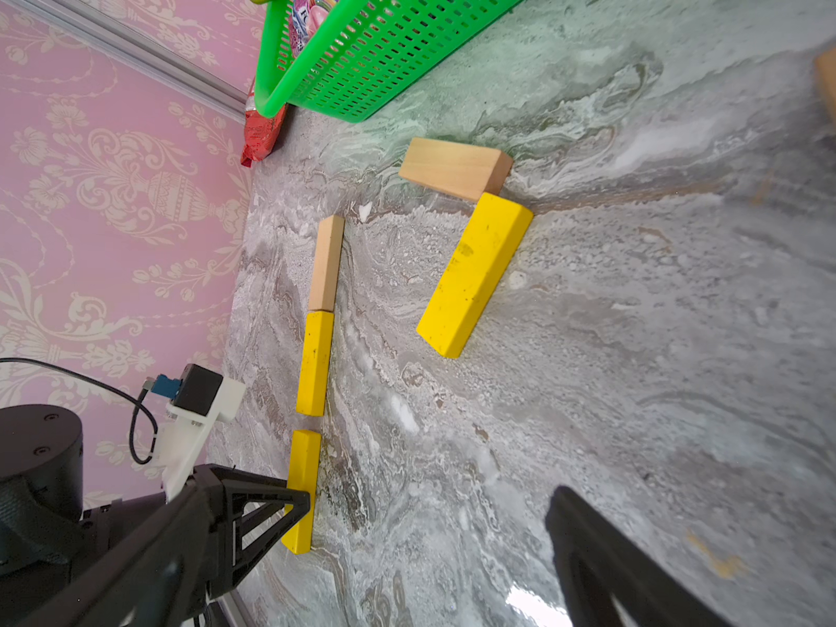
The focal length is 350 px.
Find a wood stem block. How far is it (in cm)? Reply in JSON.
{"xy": [327, 263], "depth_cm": 34.4}
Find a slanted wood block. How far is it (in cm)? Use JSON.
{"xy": [454, 167], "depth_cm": 23.1}
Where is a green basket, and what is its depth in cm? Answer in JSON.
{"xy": [360, 65], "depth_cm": 27.3}
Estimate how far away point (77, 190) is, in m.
0.549
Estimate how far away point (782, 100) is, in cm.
12.6
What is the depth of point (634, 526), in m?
0.138
